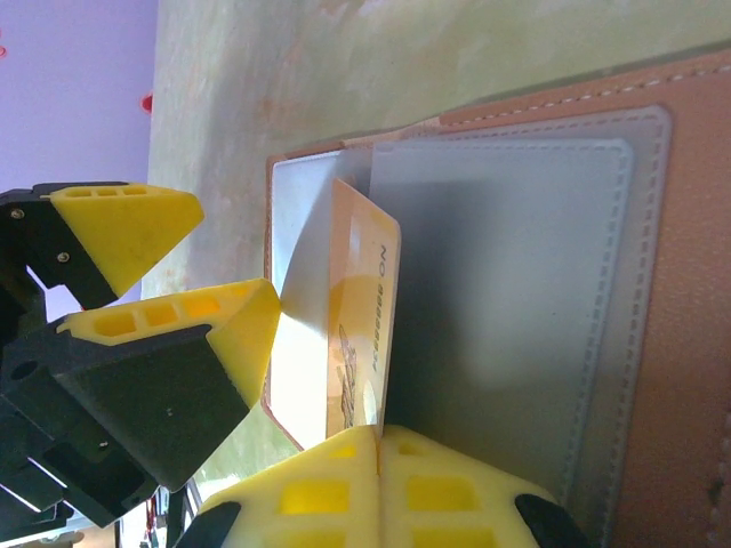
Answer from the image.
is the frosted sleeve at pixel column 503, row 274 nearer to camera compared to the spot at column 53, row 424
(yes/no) Yes.
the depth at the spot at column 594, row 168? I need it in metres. About 0.072 metres.
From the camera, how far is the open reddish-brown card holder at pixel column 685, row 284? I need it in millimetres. The open reddish-brown card holder at pixel column 685, row 284 sits about 61 millimetres away.
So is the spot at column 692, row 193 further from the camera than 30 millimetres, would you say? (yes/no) Yes.
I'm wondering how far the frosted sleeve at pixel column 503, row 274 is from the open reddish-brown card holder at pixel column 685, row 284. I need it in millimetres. ~30 millimetres
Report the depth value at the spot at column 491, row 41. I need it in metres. 0.092 metres.
